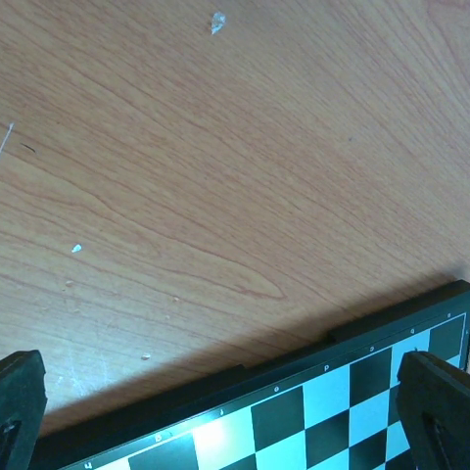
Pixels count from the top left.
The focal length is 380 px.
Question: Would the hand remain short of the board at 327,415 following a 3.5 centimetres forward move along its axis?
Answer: yes

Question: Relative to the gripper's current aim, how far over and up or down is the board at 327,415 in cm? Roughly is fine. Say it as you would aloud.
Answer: right: six centimetres and down: eleven centimetres

